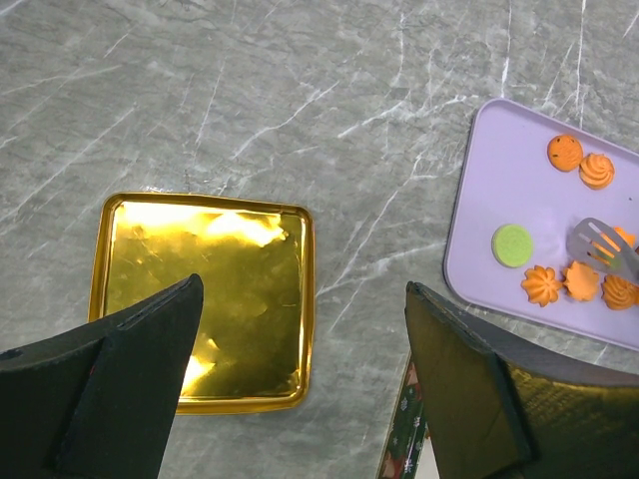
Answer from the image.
Question: Looking at the picture, what's the actual width of the swirl cookie at (595,169)?
Answer: ~1.6 inches.

Question: Which of these two is further from the camera: the gold tray at (250,248), the swirl cookie at (595,169)?
Answer: The swirl cookie.

